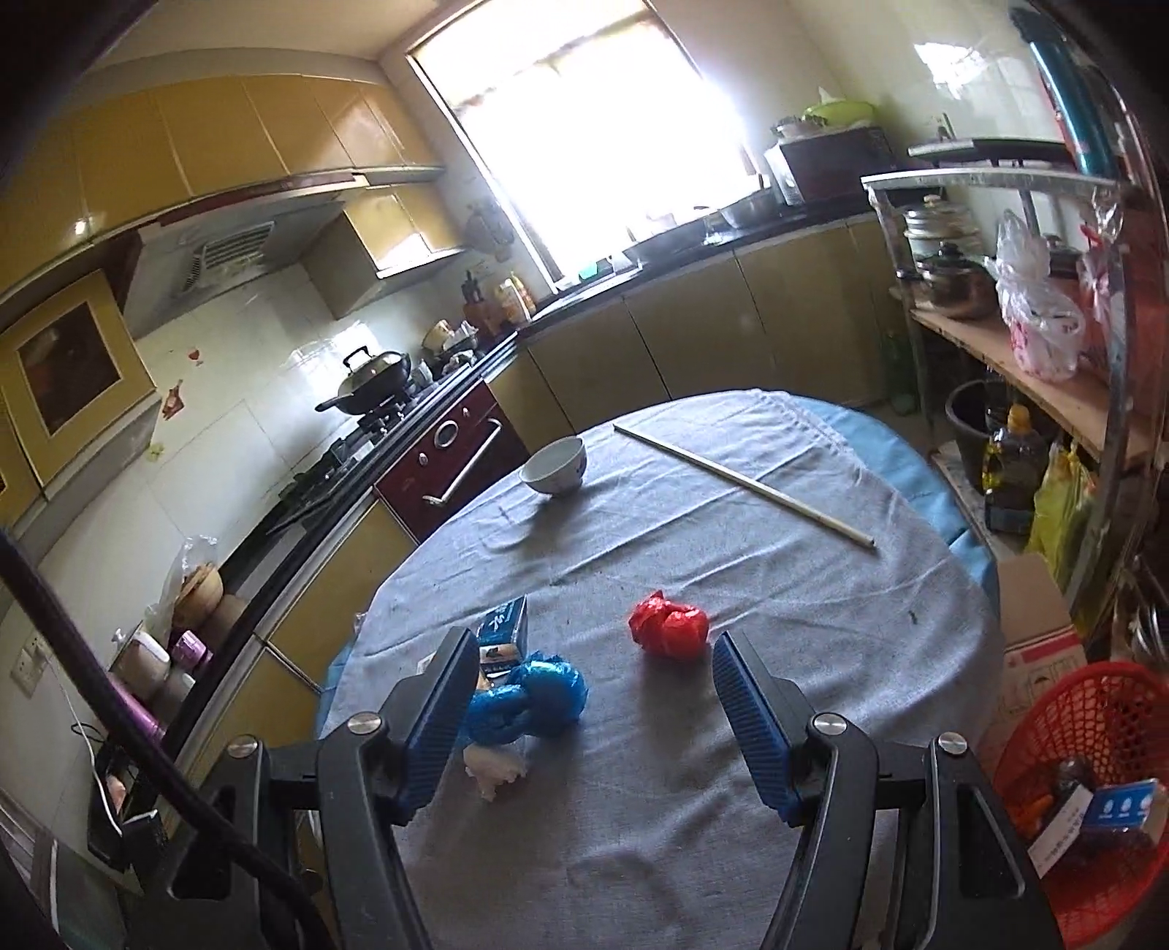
[request] In image coordinates, must the grey cloth @ (635,832) move up or down to reach the white bowl @ (554,470)?
[reply] up
[request] Does the white bowl @ (554,470) come in wider than 40 mm? Reply YES or NO.
[reply] YES
[request] Is the grey cloth @ (635,832) farther from or closer to the camera than the white bowl @ (554,470)? State which.
[reply] closer
